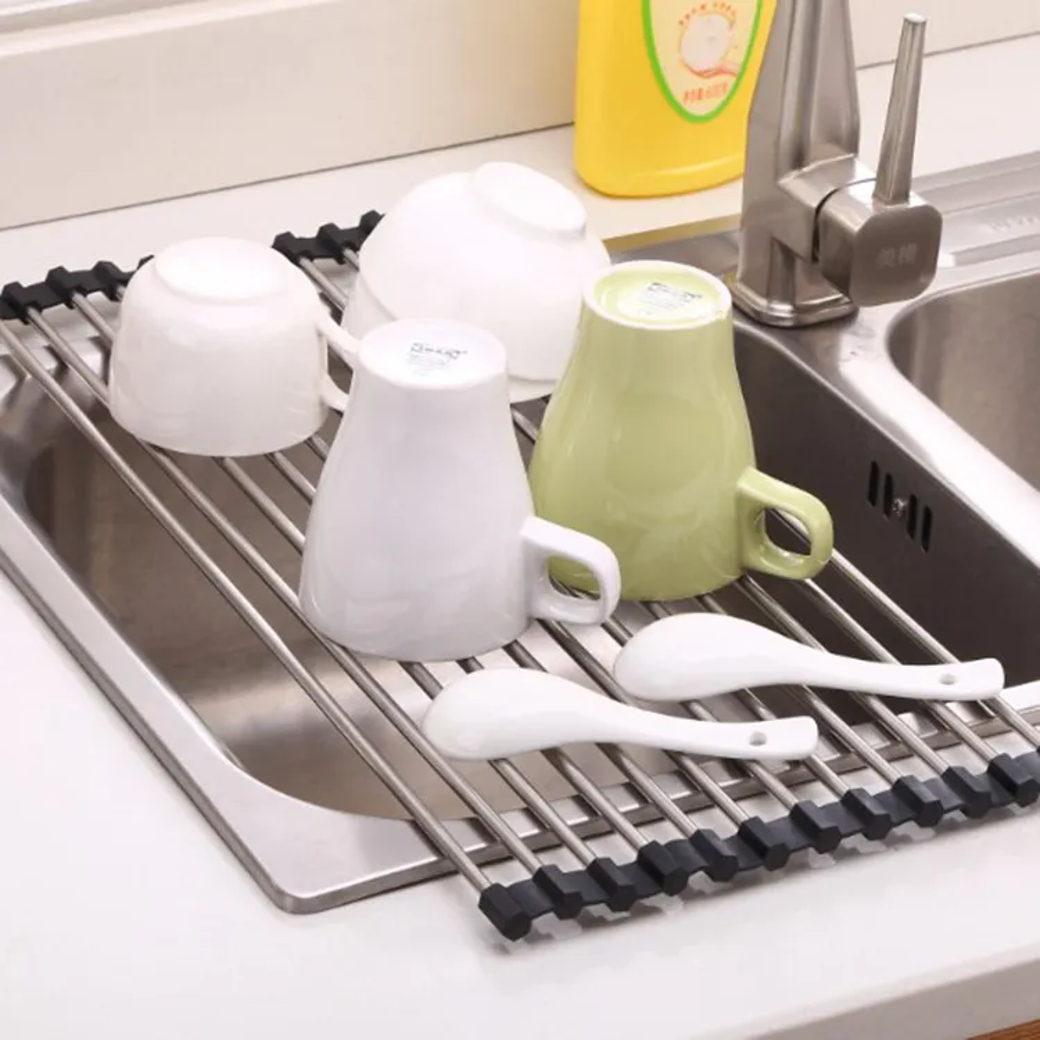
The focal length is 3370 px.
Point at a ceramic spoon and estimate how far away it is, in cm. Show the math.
Location: (585, 721)
Edge pixels: (427, 710), (816, 741)
Span in the image = sqrt((816 - 427)^2 + (741 - 710)^2) = 390 px
Real span: about 12.9 cm
Distance = focal length * real span / span in the image = 3370 * 12.9 / 390 = 111.5 cm
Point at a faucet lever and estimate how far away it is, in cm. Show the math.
Location: (902, 115)
Edge pixels: (889, 204), (915, 14)
Span in the image = sqrt((915 - 889)^2 + (204 - 14)^2) = 192 px
Real span: about 7.5 cm
Distance = focal length * real span / span in the image = 3370 * 7.5 / 192 = 131.6 cm
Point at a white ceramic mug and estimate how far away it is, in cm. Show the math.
Location: (436, 508)
Edge pixels: (405, 322), (461, 657)
Span in the image = sqrt((461 - 405)^2 + (657 - 322)^2) = 340 px
Real span: about 11.7 cm
Distance = focal length * real span / span in the image = 3370 * 11.7 / 340 = 116.0 cm
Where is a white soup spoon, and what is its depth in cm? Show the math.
Location: (775, 662)
Edge pixels: (620, 653), (1003, 681)
Span in the image = sqrt((1003 - 620)^2 + (681 - 653)^2) = 384 px
Real span: about 13.1 cm
Distance = focal length * real span / span in the image = 3370 * 13.1 / 384 = 115.0 cm
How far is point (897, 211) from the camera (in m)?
1.328
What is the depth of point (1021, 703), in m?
1.160
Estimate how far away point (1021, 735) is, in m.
1.142
